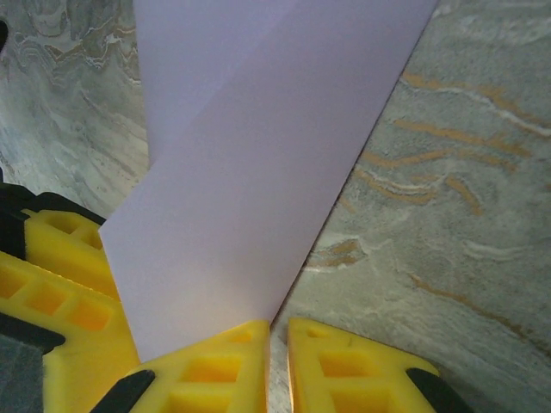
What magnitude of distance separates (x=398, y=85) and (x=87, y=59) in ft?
0.452

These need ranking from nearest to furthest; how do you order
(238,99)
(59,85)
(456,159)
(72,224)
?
(456,159), (238,99), (72,224), (59,85)

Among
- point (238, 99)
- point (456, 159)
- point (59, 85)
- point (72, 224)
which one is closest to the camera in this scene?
point (456, 159)

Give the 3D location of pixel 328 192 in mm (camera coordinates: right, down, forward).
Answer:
(12, -3, 79)

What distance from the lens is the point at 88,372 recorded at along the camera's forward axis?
88 mm

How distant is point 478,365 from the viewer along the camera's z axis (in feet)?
0.211

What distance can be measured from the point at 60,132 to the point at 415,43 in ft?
0.602

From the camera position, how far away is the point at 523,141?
54 mm

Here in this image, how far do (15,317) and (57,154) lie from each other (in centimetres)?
13.3

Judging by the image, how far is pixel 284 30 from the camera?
78mm

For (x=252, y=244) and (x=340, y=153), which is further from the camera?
(x=252, y=244)

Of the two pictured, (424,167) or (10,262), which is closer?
(424,167)

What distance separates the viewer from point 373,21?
65mm

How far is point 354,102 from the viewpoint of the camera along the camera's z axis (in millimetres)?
71

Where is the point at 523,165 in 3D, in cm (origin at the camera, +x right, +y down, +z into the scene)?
(4.0, -0.7, 5.4)

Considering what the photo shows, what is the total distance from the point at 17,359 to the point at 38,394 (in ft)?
0.038

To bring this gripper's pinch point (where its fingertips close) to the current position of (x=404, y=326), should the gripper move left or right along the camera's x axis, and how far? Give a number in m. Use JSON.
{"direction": "right", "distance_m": 0.027}

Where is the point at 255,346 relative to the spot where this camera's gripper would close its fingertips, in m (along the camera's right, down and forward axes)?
(-0.006, -0.005, -0.020)

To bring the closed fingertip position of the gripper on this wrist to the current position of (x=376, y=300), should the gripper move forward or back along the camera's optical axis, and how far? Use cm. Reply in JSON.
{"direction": "back", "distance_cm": 1.7}

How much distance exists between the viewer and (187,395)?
58 mm

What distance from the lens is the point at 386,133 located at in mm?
68

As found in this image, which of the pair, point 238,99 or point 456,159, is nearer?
point 456,159

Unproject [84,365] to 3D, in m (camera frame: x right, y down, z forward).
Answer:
(-0.050, 0.041, 0.087)

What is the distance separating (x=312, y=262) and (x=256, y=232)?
0.018 m

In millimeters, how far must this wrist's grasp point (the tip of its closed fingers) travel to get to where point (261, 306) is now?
10

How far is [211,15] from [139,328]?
0.093m

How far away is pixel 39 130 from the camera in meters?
0.199
